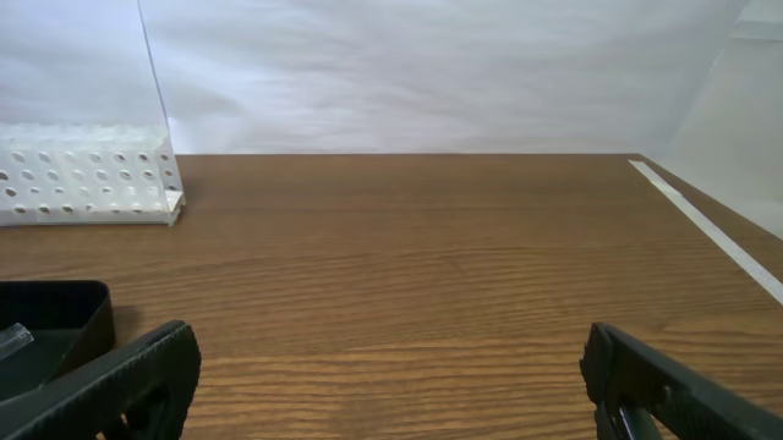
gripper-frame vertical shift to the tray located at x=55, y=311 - down by 13.4 centimeters
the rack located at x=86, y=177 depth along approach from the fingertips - 29.8 centimeters
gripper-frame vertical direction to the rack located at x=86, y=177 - down
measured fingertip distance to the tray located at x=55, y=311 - 34.0 centimeters
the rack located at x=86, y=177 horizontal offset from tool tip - left by 31.4 centimeters
